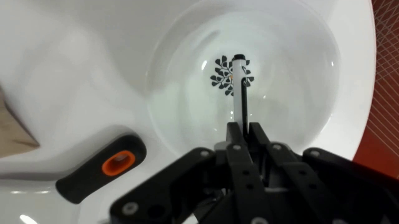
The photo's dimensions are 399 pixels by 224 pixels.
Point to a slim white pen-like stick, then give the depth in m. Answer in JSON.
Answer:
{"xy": [239, 93], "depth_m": 0.169}

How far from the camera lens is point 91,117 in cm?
23.7

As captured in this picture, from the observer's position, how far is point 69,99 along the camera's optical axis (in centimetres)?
22.8

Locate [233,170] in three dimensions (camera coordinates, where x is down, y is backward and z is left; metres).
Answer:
(0.025, -0.099, -0.014)

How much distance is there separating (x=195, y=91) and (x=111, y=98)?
3.33 inches

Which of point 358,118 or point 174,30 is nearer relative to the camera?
point 174,30

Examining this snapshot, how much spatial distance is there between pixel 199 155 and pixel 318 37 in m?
0.17

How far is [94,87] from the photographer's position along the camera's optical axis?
0.732 ft

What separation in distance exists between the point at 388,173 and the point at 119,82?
2.599ft

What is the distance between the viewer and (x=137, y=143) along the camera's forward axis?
9.22 inches

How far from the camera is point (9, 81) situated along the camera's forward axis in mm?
217

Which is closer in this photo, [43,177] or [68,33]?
[68,33]

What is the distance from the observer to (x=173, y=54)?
0.701 ft

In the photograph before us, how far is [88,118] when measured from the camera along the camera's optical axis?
0.24 metres

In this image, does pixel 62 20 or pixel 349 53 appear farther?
pixel 349 53

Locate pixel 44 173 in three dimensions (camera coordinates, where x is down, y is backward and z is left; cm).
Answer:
(7.0, -26.6, 18.3)

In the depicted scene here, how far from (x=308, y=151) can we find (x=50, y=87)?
0.756ft

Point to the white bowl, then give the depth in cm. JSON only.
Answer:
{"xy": [296, 61], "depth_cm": 22.1}

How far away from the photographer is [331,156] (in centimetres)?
11.8
